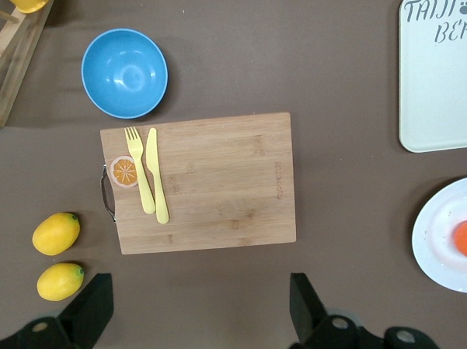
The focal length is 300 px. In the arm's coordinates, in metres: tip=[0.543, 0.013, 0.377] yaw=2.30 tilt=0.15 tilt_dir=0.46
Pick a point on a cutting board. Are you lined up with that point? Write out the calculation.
Cutting board: at (226, 167)
Spot straight below the gripper: (223, 152)
Error right in the image ≈ 0.006 m
Error up in the image ≈ -0.027 m
Image right, in the arm's axes = (cos(yaw), sin(yaw)) = (cos(2.30), sin(2.30)) = (-0.666, 0.746)
Image up, in the arm's axes = (-sin(yaw), cos(yaw)) = (-0.746, -0.666)
Move = error right × image right + error up × image up = 0.006 × (-0.666, 0.746) + (-0.027) × (-0.746, -0.666) = (0.016, 0.022) m
Target = tip + move = (0.543, 0.013) + (0.016, 0.022) = (0.559, 0.035) m
Distance to move = √(0.016² + 0.022²) = 0.027 m
Lined up (within 0.02 m)? 0.027 ≥ 0.02, so no
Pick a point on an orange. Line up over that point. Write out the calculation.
Orange: at (122, 170)
Spot straight below the gripper: (223, 152)
Error right in the image ≈ -0.179 m
Error up in the image ≈ -0.028 m
Image right, in the arm's axes = (cos(yaw), sin(yaw)) = (cos(2.30), sin(2.30)) = (-0.666, 0.746)
Image up, in the arm's axes = (-sin(yaw), cos(yaw)) = (-0.746, -0.666)
Move = error right × image right + error up × image up = -0.179 × (-0.666, 0.746) + (-0.028) × (-0.746, -0.666) = (0.140, -0.115) m
Target = tip + move = (0.543, 0.013) + (0.140, -0.115) = (0.683, -0.102) m
Distance to move = √(0.140² + (-0.115)²) = 0.181 m
Already lined up (within 0.02 m)? 0.181 ≥ 0.02, so no
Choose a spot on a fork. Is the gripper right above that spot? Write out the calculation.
Fork: at (134, 143)
Spot straight below the gripper: (223, 152)
Error right in the image ≈ -0.153 m
Error up in the image ≈ 0.020 m
Image right, in the arm's axes = (cos(yaw), sin(yaw)) = (cos(2.30), sin(2.30)) = (-0.666, 0.746)
Image up, in the arm's axes = (-sin(yaw), cos(yaw)) = (-0.746, -0.666)
Move = error right × image right + error up × image up = -0.153 × (-0.666, 0.746) + 0.020 × (-0.746, -0.666) = (0.087, -0.127) m
Target = tip + move = (0.543, 0.013) + (0.087, -0.127) = (0.630, -0.114) m
Distance to move = √(0.087² + (-0.127)²) = 0.154 m
Lined up (within 0.02 m)? 0.154 ≥ 0.02, so no
